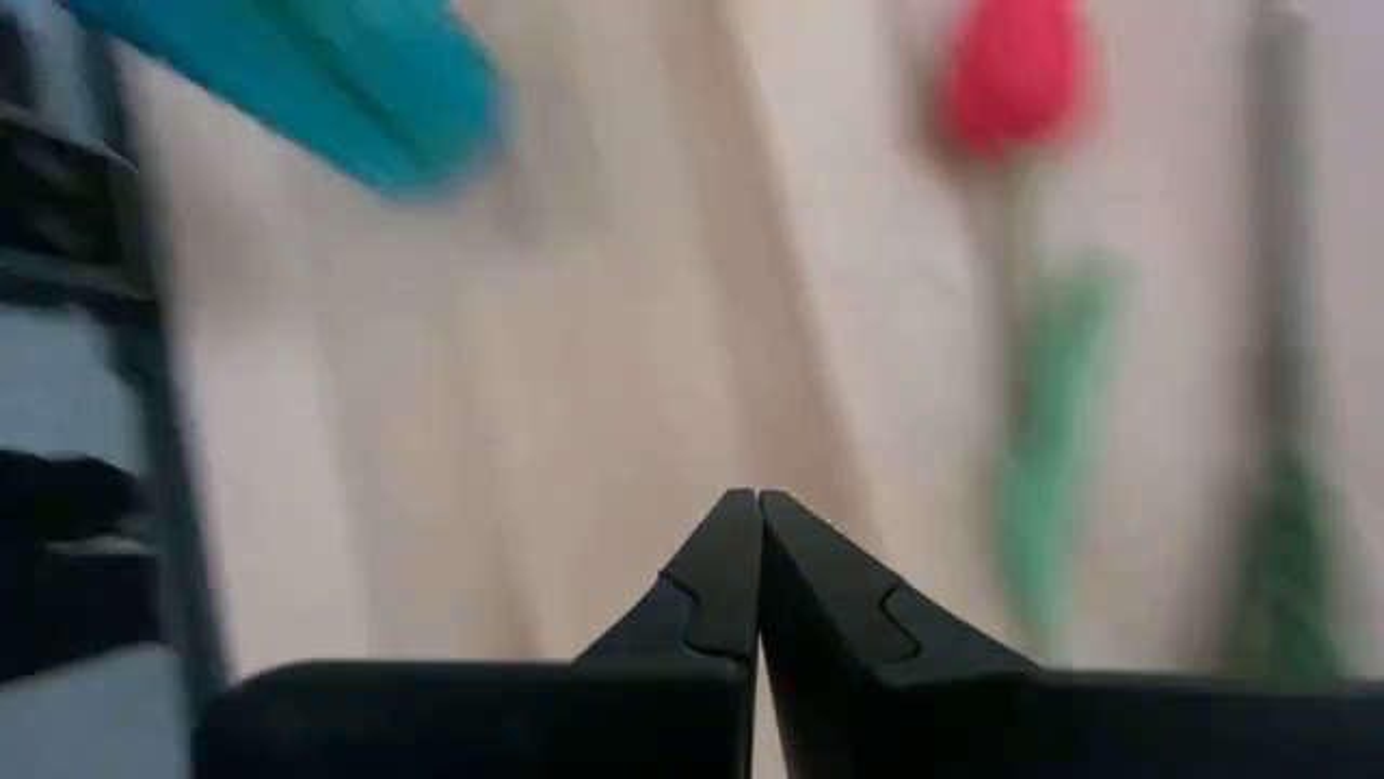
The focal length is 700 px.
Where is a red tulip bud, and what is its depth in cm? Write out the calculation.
Position in the image: (1017, 85)
Endpoints: (946, 78), (1090, 78)
Size in the image = 1090 - 946 = 144 px
Physical size ≈ 3.0 cm
Distance = focal length * physical size / size in the image = 700 * 3.0 / 144 = 14.6 cm
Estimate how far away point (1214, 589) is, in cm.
16.3
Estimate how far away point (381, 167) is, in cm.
18.0
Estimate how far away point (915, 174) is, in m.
0.180
